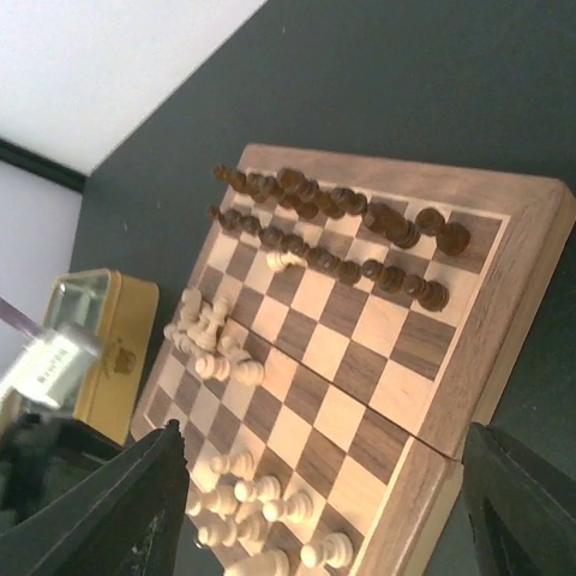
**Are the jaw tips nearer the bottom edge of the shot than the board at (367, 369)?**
yes

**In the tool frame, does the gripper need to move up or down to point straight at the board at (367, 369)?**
down

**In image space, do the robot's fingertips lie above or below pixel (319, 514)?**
above

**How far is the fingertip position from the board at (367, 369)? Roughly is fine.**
17 centimeters

